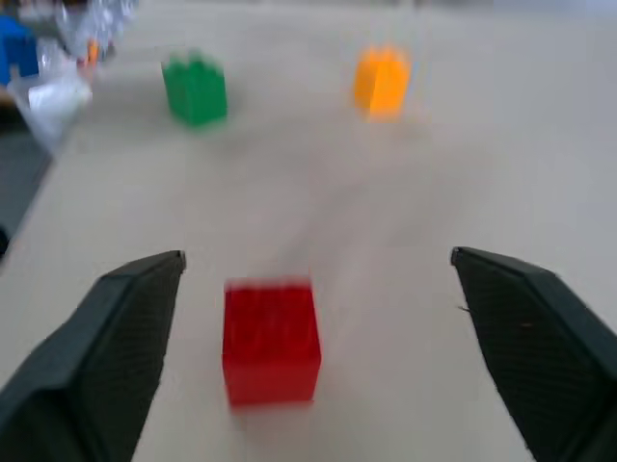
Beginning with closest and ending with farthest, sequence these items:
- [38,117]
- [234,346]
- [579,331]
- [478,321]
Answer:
[579,331] → [478,321] → [234,346] → [38,117]

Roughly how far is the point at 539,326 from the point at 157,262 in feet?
0.257

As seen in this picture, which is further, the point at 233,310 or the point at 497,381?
the point at 233,310

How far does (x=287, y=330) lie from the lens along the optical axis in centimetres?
12.4

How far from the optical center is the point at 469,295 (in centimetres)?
9.4

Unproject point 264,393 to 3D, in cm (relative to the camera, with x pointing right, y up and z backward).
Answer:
(-1.3, -5.6, -12.9)

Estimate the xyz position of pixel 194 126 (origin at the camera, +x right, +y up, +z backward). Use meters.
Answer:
(-0.080, 0.076, -0.278)

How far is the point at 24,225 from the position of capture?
0.677 feet

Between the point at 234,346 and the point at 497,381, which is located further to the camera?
the point at 234,346

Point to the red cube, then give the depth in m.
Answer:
[271, 339], 0.122 m

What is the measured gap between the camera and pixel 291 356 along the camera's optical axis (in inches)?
4.66

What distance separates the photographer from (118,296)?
68 mm

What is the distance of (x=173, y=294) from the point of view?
9.3 centimetres

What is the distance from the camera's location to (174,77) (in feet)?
0.857

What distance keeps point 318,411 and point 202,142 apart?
0.204 m

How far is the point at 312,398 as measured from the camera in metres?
0.144

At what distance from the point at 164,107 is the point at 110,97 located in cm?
4.9

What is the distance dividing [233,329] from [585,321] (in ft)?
0.308
